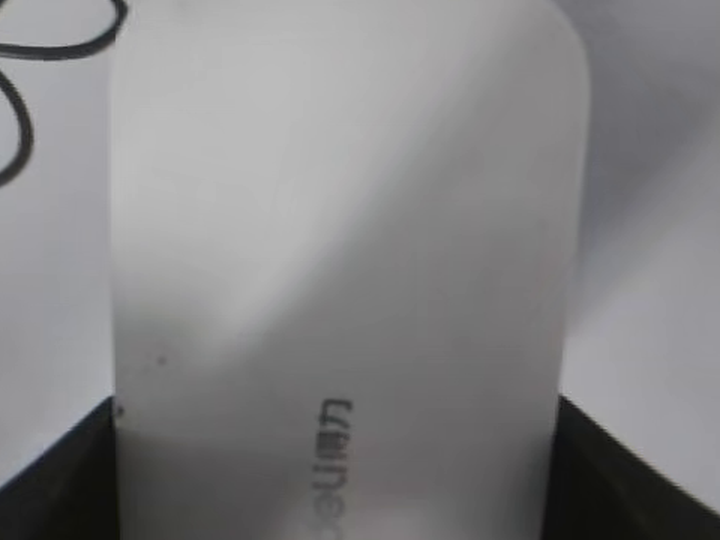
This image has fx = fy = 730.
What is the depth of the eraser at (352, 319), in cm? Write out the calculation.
Real size ≈ 6.1 cm
Edge pixels: (114, 319), (564, 319)
Apparent size = 564 - 114 = 450 px
Depth = focal length × real size / apparent size = 730 × 6.1 / 450 = 9.9 cm
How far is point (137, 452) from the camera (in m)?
0.103
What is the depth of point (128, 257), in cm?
9.7
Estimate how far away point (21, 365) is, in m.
0.210
